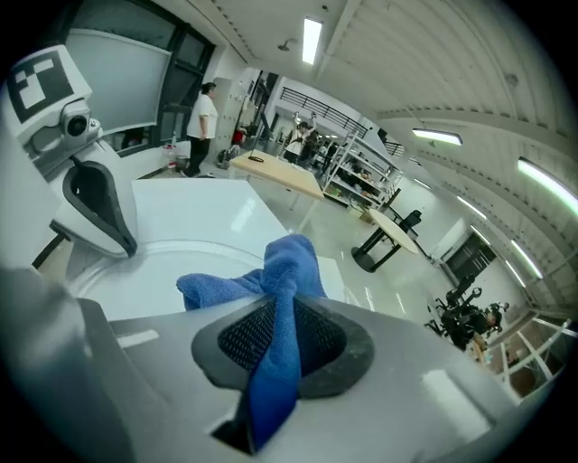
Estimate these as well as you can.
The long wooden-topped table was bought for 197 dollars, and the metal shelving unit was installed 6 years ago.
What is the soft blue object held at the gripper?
It is a blue cloth.

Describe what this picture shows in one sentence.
A robot gripper holds a blue cloth over a white surface in a large, brightly lit room with tables, shelves and people in the background.

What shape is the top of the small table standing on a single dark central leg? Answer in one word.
Round

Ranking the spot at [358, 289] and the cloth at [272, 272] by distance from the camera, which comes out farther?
spot at [358, 289]

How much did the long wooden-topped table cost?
197 dollars

